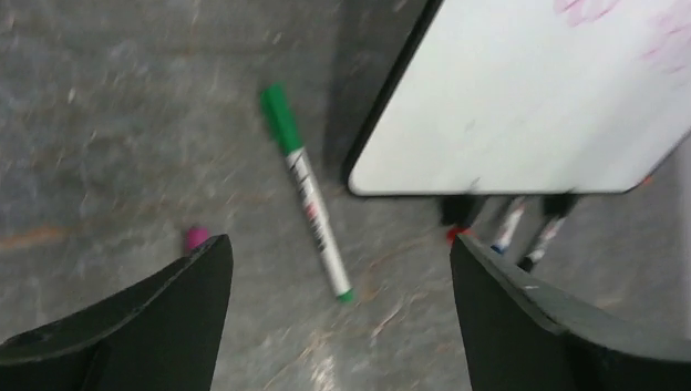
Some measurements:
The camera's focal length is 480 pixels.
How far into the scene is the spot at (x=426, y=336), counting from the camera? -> approximately 36 centimetres
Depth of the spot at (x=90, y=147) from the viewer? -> approximately 23 centimetres
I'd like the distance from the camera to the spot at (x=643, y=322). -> approximately 60 centimetres
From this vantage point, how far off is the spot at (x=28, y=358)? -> approximately 6 centimetres
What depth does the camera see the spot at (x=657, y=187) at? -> approximately 66 centimetres
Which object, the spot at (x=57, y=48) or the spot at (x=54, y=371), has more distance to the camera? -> the spot at (x=57, y=48)
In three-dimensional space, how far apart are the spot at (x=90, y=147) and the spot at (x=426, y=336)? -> approximately 26 centimetres
